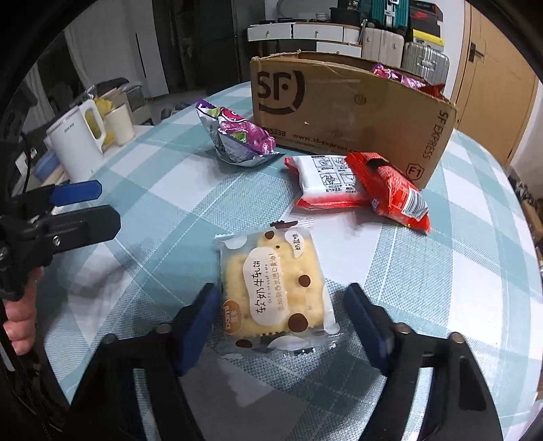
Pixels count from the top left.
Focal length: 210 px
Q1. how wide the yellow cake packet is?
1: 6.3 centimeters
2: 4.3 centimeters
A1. 1

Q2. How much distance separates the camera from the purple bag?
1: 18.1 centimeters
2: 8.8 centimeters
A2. 1

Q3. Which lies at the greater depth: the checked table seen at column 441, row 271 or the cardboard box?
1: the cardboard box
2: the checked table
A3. 1

